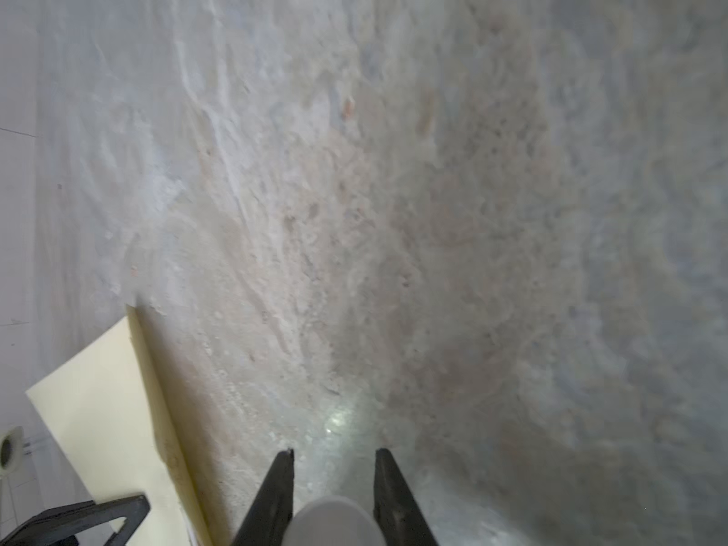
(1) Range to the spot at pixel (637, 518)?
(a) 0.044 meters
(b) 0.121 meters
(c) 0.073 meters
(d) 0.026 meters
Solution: c
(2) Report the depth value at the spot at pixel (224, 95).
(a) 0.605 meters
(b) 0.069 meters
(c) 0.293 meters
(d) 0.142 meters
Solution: d
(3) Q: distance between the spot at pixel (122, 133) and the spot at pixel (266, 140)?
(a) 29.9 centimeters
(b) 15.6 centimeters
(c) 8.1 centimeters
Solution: b
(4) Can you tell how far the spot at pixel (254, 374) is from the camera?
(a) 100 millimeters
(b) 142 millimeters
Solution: b
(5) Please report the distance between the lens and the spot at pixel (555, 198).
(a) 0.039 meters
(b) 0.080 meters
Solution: b
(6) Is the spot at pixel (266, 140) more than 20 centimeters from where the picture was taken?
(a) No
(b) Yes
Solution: a
